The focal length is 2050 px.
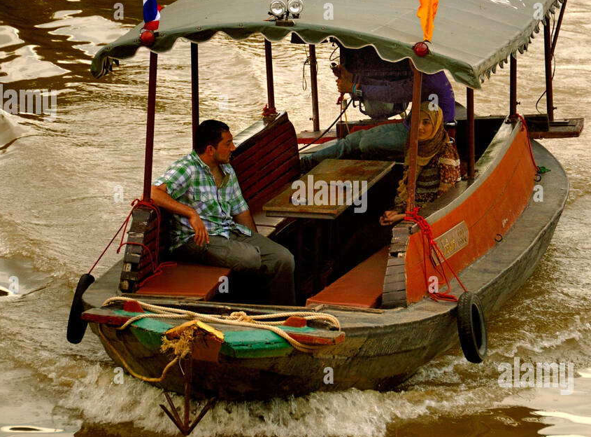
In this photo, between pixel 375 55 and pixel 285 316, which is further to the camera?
pixel 375 55

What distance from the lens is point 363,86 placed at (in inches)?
611

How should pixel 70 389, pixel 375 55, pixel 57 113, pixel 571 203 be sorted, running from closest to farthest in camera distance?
1. pixel 70 389
2. pixel 375 55
3. pixel 571 203
4. pixel 57 113

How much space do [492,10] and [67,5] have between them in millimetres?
17055

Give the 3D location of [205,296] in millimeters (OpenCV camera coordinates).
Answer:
(-515, 446, 11743)

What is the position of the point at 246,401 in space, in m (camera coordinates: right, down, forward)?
(-0.28, 1.03, 11.59)

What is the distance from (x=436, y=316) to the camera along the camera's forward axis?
11658mm

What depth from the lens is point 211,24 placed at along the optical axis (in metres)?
11.5

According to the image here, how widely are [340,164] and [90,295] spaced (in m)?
2.99

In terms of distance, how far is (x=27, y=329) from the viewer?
46.9ft

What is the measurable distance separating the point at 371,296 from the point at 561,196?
175 inches

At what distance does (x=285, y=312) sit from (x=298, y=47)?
17.4 meters

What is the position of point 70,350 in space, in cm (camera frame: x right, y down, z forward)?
(-149, 88, 1366)

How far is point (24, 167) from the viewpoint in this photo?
20.3 metres

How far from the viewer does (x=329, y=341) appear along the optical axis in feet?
34.5

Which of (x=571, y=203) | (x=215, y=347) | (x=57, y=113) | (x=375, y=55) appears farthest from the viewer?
(x=57, y=113)

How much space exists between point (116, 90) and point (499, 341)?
459 inches

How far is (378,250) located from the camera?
15.6m

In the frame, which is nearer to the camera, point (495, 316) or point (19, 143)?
point (495, 316)

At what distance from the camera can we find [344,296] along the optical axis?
39.0 feet

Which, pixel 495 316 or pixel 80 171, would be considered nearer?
pixel 495 316

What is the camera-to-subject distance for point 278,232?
14144mm

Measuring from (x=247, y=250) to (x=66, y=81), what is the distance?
12925 millimetres
